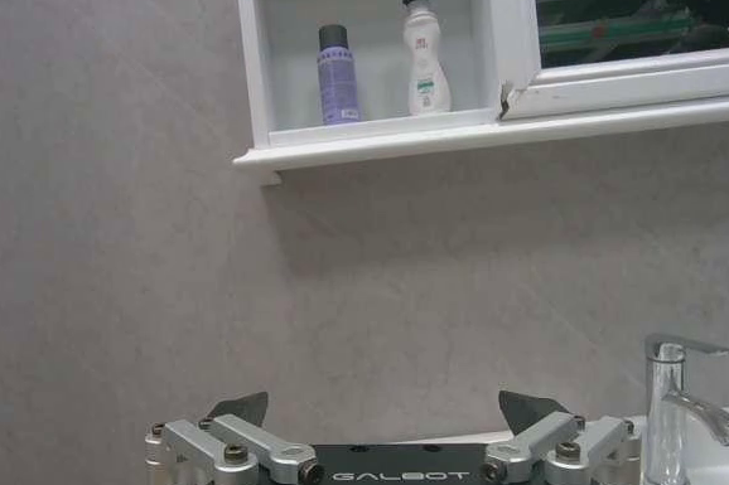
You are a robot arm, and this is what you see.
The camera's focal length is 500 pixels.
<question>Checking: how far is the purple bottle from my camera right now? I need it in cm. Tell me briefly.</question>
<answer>Somewhere near 57.1 cm.</answer>
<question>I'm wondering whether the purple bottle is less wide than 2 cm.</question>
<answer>no</answer>
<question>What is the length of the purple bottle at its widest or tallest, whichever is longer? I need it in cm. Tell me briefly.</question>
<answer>Best guess, 11.0 cm.</answer>
